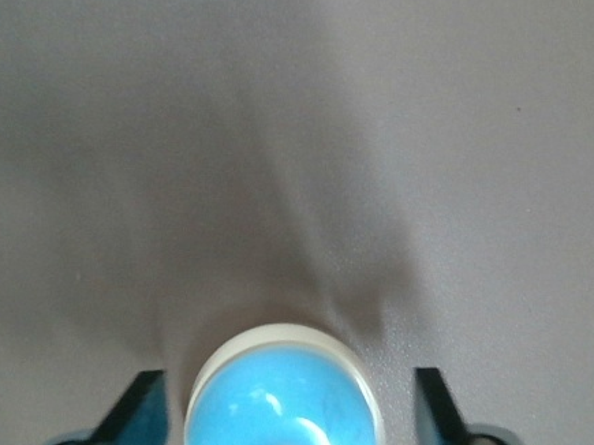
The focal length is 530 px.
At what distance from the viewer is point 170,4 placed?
6.71 inches

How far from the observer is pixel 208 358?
0.595ft

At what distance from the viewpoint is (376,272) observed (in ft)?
0.59

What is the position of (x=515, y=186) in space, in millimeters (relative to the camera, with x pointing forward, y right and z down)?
(180, 76, -13)

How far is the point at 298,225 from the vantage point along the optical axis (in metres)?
0.18

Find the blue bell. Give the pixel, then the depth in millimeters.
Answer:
(281,427), 143 millimeters

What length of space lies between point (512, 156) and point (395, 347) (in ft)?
0.26

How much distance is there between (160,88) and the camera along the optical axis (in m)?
0.17

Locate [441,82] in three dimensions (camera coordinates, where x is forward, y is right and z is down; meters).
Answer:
(0.176, 0.050, -0.048)

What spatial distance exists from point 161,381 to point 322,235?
67 millimetres

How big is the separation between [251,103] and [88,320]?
9.0 cm

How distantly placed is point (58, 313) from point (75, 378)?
0.02 meters

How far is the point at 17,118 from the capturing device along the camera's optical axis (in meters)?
0.17

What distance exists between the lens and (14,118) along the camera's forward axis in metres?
0.17

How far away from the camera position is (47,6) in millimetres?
169

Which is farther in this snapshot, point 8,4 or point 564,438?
point 564,438

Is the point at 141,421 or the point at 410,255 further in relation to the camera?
the point at 410,255
